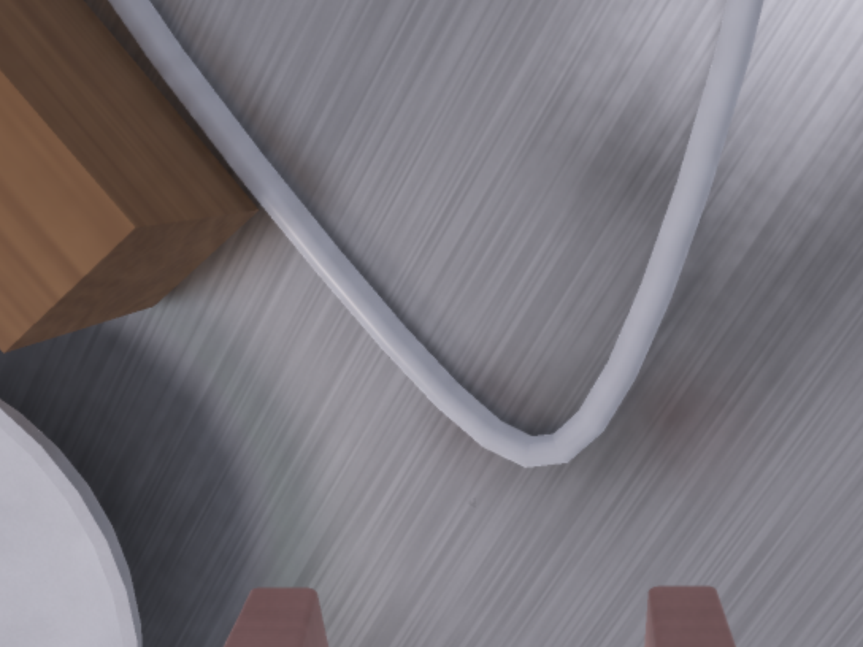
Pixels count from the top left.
(1) By how much, and which way, is the block off to the side of the gripper? In m, please. Roughly is fine. Answer in JSON. Positive means right.
Solution: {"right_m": -0.07}
(2) Say the depth of the block. In m, please. Roughly is fine. Answer in JSON.
Solution: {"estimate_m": 0.14}
(3) Let me know the depth of pixel 589,473. In m, please. Roughly is fine. Answer in JSON.
Solution: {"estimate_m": 0.19}
(4) what's the side-to-side gap from the fingers to pixel 589,473
In m, please. Roughly is fine. Answer in JSON. Use signs: + is right.
Solution: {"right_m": 0.02}
(5) From the tips of the fingers, how far forward along the approach axis is pixel 389,600? In m, please. Roughly is fine. Answer in JSON.
Solution: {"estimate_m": 0.05}
